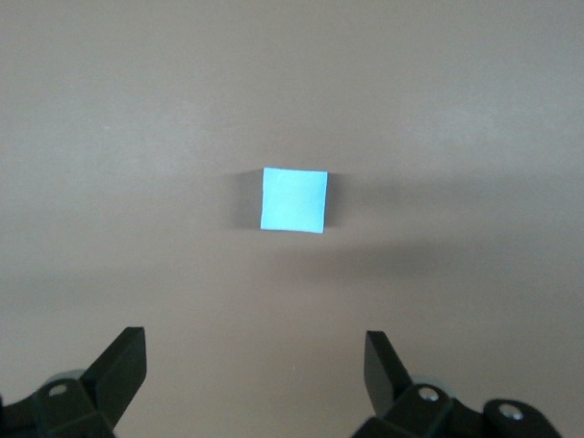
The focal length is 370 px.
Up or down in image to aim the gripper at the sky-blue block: up
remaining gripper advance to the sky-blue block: 20.3 cm
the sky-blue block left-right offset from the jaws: right by 2.4 cm
